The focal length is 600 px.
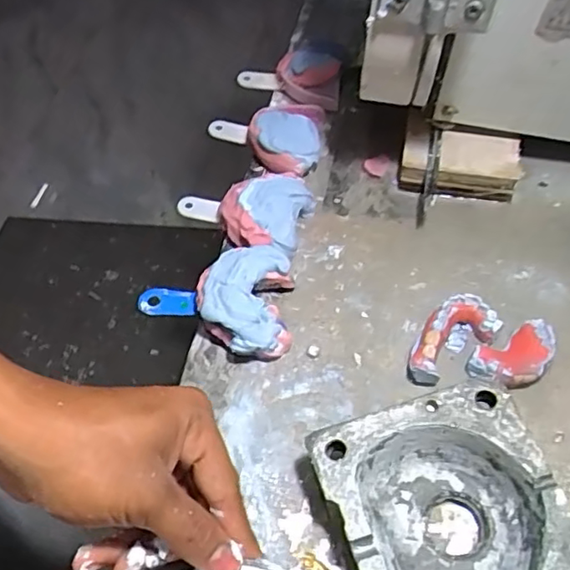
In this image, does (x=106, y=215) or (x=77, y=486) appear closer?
(x=77, y=486)

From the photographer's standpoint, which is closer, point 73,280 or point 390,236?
point 390,236

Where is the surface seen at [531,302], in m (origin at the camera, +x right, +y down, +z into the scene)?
(0.167, 0.012, 0.410)

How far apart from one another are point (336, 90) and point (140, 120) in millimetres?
1496

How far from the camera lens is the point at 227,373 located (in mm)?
398

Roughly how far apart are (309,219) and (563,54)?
0.203 m

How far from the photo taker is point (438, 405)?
33.5 cm

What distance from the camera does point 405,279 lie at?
1.410ft

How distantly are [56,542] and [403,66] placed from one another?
21.57 inches

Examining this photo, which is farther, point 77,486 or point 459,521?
point 459,521

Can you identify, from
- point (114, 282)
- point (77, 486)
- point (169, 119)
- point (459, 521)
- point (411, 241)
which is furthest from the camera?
point (169, 119)

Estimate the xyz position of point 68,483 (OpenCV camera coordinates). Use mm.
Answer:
(-96, 88, 267)

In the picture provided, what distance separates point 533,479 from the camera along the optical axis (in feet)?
1.019

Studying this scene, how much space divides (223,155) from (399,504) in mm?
1559

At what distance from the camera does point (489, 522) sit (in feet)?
1.079

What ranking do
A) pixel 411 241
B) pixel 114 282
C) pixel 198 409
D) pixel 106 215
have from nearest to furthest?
pixel 198 409 → pixel 411 241 → pixel 114 282 → pixel 106 215

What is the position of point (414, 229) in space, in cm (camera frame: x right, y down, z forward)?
(9.8, -4.2, 45.6)

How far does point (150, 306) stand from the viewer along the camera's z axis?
42.9 centimetres

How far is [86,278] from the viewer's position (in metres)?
1.512

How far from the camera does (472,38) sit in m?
0.391

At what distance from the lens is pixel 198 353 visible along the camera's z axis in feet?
1.335

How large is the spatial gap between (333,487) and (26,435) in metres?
0.155
